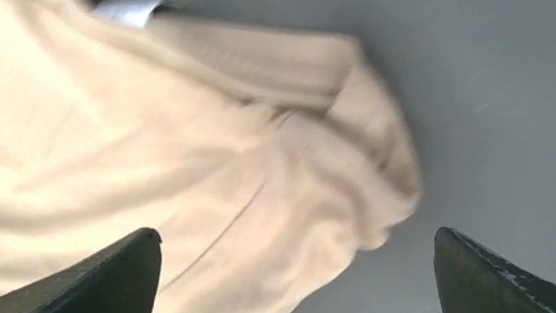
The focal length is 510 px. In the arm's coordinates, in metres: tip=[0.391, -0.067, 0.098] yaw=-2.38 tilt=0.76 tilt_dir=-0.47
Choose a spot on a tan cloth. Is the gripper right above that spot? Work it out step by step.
Tan cloth: at (57, 127)
Going straight down, the gripper lands at: (342, 197)
Offset right in the picture: about -0.155 m
Offset up in the picture: about 0.022 m
Picture right, in the arm's axes = (cos(yaw), sin(yaw)) = (cos(-2.38), sin(-2.38)) = (-0.724, -0.690)
Picture up, in the arm's axes = (-sin(yaw), cos(yaw)) = (0.690, -0.724)
Move = offset right * picture right + offset up * picture up = -0.155 * (-0.724, -0.690) + 0.022 * (0.690, -0.724) = (0.127, 0.091) m
Goal = tip + move = (0.391, -0.067) + (0.127, 0.091) = (0.518, 0.024) m
Distance to move = sqrt(0.127^2 + 0.091^2) = 0.156 m
Lined up (within 0.02 m)? 0.156 >= 0.02, so no
